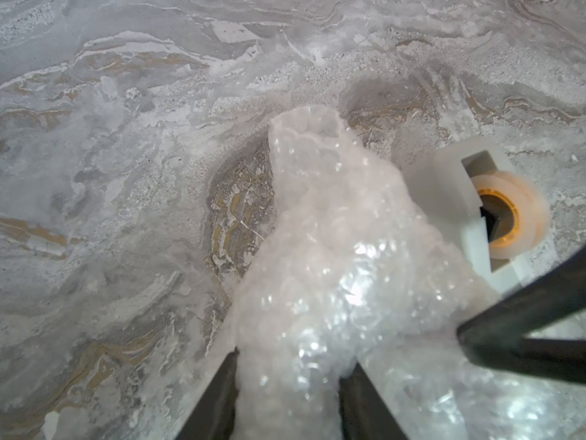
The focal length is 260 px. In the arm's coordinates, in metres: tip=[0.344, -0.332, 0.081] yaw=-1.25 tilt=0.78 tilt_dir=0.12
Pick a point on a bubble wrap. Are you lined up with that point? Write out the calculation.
Bubble wrap: pixel (356, 278)
Spot straight below the gripper: (290, 359)
Gap right in the picture ≈ 0.019 m
Gap up in the picture ≈ 0.026 m
Picture right, in the arm's axes = (cos(yaw), sin(yaw)) = (cos(-1.25), sin(-1.25)) = (0.315, -0.949)
Picture up, in the arm's axes = (-sin(yaw), cos(yaw)) = (0.949, 0.315)
Move = gap right * picture right + gap up * picture up = 0.019 * (0.315, -0.949) + 0.026 * (0.949, 0.315) = (0.031, -0.010) m
Goal = tip + move = (0.344, -0.332) + (0.031, -0.010) = (0.375, -0.342) m
Length of the move = sqrt(0.031^2 + (-0.010)^2) = 0.033 m
Lined up (within 0.02 m)? 0.033 >= 0.02, so no
